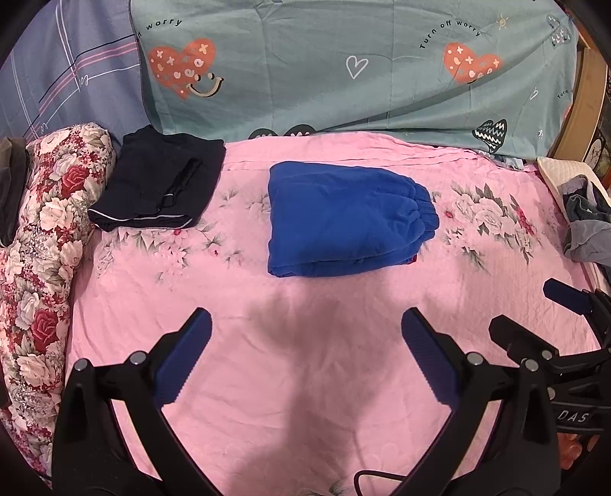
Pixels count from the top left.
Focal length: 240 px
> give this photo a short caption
folded clothes on a pink floral bed
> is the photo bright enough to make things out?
yes, it's well lit and the clothes and bedding are easy to see, with a soft shadow on the sheet.
> Depth reading at the folded blue pants @ 346,218?
approximately 27.7 cm
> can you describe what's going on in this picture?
a robot's or hand-held gripper's dark jaws reach in over a bed with a pink floral sheet. a bright blue folded garment lies near the middle with a darker folded one to its left. a floral roll of bedding sits along the left side, and a teal cloth with hearts hangs at the back.
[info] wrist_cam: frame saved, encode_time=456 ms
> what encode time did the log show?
the log shows an encode time of 456 ms.
